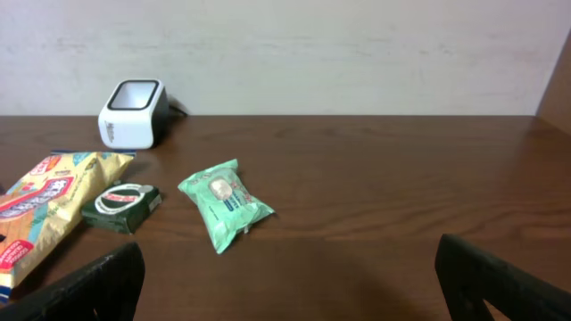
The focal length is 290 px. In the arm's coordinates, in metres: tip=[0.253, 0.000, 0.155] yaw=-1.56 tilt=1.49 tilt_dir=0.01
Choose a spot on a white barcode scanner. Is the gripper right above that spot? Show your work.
White barcode scanner: pixel (134, 115)
Spot straight below the gripper: below the picture
Gap right in the picture ≈ -0.239 m
Gap up in the picture ≈ 0.370 m
Picture right, in the arm's axes = (cos(yaw), sin(yaw)) = (cos(-1.56), sin(-1.56)) = (0.011, -1.000)
Picture up, in the arm's axes = (-sin(yaw), cos(yaw)) = (1.000, 0.011)
Move = gap right × picture right + gap up × picture up = -0.239 × (0.011, -1.000) + 0.370 × (1.000, 0.011) = (0.367, 0.243) m
Goal = tip + move = (0.253, 0.000) + (0.367, 0.243) = (0.620, 0.243) m
Length of the move = √(0.367² + 0.243²) = 0.440 m
Lined up (within 0.02 m)? 0.440 ≥ 0.02, so no
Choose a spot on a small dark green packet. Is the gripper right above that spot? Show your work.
Small dark green packet: pixel (118, 210)
Spot straight below the gripper: below the picture
Gap right in the picture ≈ -0.183 m
Gap up in the picture ≈ 0.183 m
Picture right, in the arm's axes = (cos(yaw), sin(yaw)) = (cos(-1.56), sin(-1.56)) = (0.011, -1.000)
Picture up, in the arm's axes = (-sin(yaw), cos(yaw)) = (1.000, 0.011)
Move = gap right × picture right + gap up × picture up = -0.183 × (0.011, -1.000) + 0.183 × (1.000, 0.011) = (0.181, 0.185) m
Goal = tip + move = (0.253, 0.000) + (0.181, 0.185) = (0.434, 0.185) m
Length of the move = √(0.181² + 0.185²) = 0.259 m
Lined up (within 0.02 m)? 0.259 ≥ 0.02, so no
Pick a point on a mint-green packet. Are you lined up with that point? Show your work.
Mint-green packet: pixel (230, 209)
Spot straight below the gripper: below the picture
Gap right in the picture ≈ -0.058 m
Gap up in the picture ≈ 0.182 m
Picture right, in the arm's axes = (cos(yaw), sin(yaw)) = (cos(-1.56), sin(-1.56)) = (0.011, -1.000)
Picture up, in the arm's axes = (-sin(yaw), cos(yaw)) = (1.000, 0.011)
Move = gap right × picture right + gap up × picture up = -0.058 × (0.011, -1.000) + 0.182 × (1.000, 0.011) = (0.181, 0.060) m
Goal = tip + move = (0.253, 0.000) + (0.181, 0.060) = (0.434, 0.060) m
Length of the move = √(0.181² + 0.060²) = 0.191 m
Lined up (within 0.02 m)? 0.191 ≥ 0.02, so no
